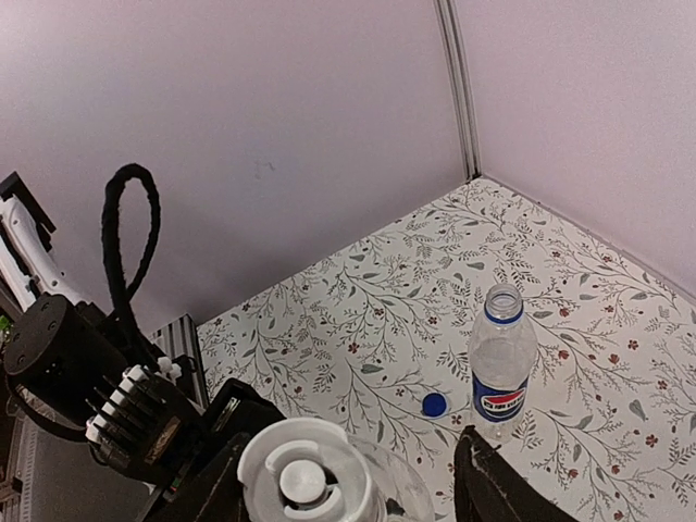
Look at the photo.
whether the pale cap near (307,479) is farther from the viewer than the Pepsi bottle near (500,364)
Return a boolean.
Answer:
false
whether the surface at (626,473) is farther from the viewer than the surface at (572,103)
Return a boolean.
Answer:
false
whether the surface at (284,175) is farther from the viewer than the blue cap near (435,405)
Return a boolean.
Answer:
true
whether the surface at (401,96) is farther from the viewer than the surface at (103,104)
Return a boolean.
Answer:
true
